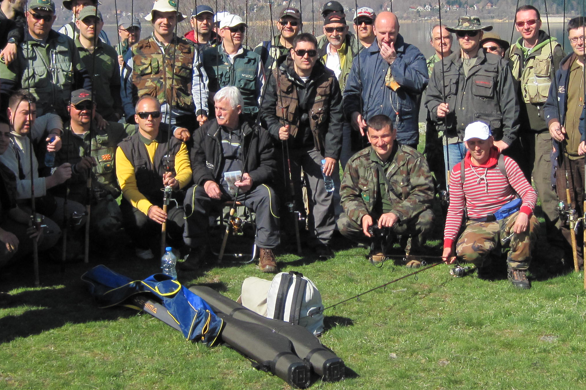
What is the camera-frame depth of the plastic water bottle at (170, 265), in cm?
669.5
